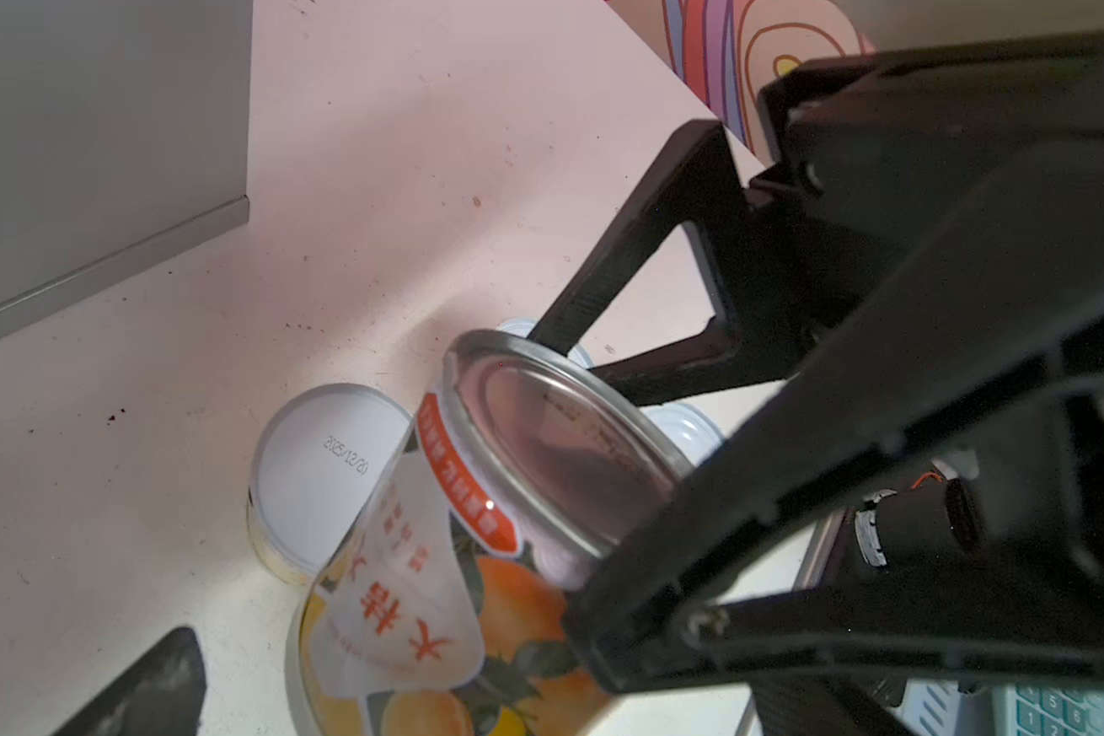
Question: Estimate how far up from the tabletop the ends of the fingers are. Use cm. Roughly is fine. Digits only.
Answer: 20

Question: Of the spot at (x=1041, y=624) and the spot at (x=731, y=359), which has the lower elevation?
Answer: spot at (x=731, y=359)

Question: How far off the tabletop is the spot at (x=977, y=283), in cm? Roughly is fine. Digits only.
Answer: 27

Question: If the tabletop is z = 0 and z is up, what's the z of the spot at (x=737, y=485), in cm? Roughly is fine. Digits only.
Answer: 24

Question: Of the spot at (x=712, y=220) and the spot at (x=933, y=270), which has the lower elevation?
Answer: spot at (x=712, y=220)

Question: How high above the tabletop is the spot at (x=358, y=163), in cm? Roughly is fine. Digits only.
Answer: 0

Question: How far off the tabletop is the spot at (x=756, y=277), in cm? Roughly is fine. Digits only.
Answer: 21

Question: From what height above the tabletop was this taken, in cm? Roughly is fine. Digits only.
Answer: 30

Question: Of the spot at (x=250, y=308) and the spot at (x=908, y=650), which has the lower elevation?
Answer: spot at (x=250, y=308)

